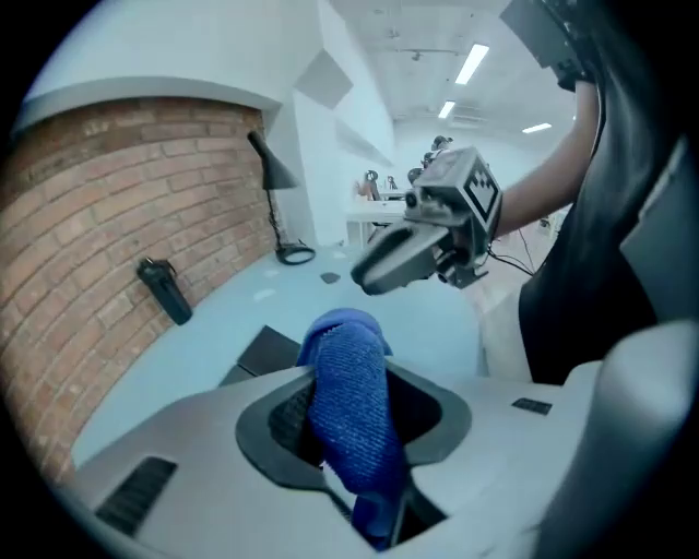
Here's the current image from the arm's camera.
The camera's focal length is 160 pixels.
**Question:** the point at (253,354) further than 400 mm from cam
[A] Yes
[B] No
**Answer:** B

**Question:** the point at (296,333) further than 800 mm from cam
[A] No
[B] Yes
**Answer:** A

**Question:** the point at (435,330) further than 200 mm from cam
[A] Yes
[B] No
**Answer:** A

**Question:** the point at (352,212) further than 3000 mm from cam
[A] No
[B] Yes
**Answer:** A

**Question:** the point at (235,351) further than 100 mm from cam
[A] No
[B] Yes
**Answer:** B

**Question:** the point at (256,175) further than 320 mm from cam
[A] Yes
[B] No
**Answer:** A

